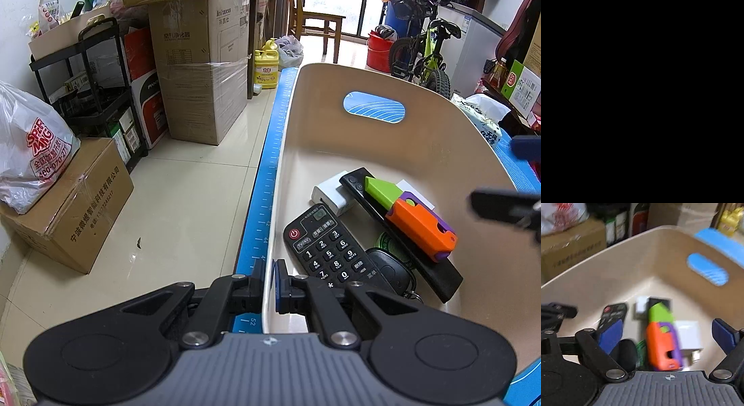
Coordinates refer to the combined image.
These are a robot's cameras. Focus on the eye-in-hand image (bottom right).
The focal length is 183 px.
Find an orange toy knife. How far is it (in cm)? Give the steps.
Position in the image: (662, 348)
Edge pixels: (645, 340), (677, 334)
Size in the image = sqrt((677 - 645)^2 + (340 - 334)^2) = 33 px
Real size: about 4.2 cm
Distance = focal length * real size / size in the image = 183 * 4.2 / 33 = 23.3 cm
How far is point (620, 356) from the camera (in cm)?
21.8
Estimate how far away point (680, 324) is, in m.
0.28
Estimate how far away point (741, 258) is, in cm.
49.8
